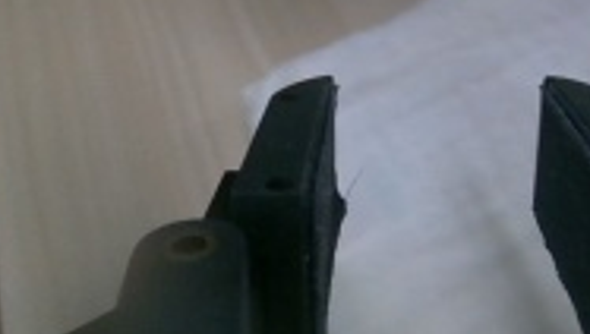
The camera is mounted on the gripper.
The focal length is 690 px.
Of the two, point (487, 165) and point (45, 234), the farther is point (45, 234).
Point (490, 319) appears at a camera distance of 141 mm.
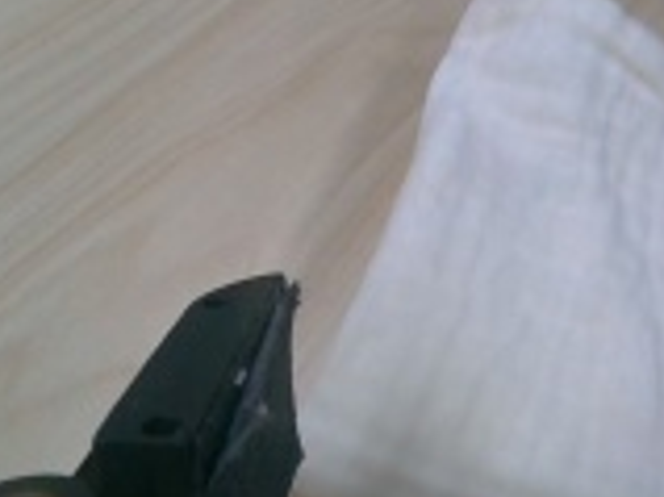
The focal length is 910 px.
Of the two, point (636, 202) and point (615, 428), the farther is point (636, 202).
Point (582, 348) appears at a camera distance of 170 mm.
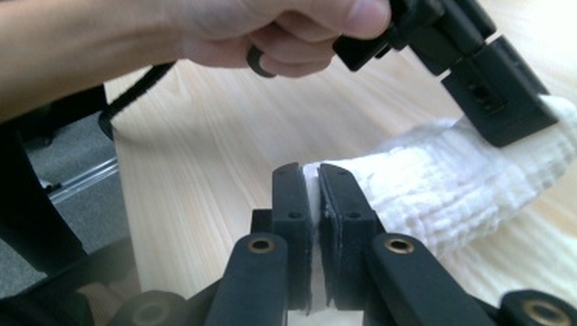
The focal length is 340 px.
Of the two, point (104, 6) and point (546, 161), the farther is point (104, 6).
Point (107, 65) appears at a camera distance of 200 mm.
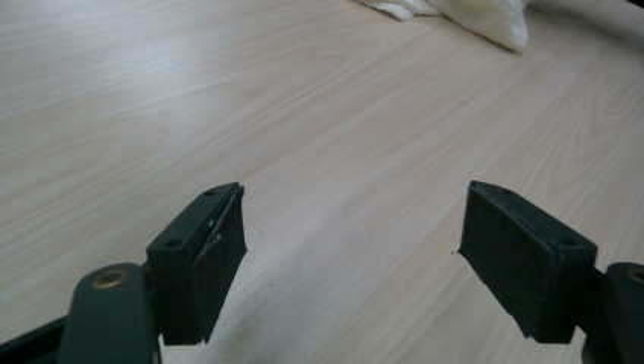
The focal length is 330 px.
Of the two, point (435, 59) and point (574, 210), the farther is point (435, 59).
Point (515, 273) appears at a camera distance of 77 mm.
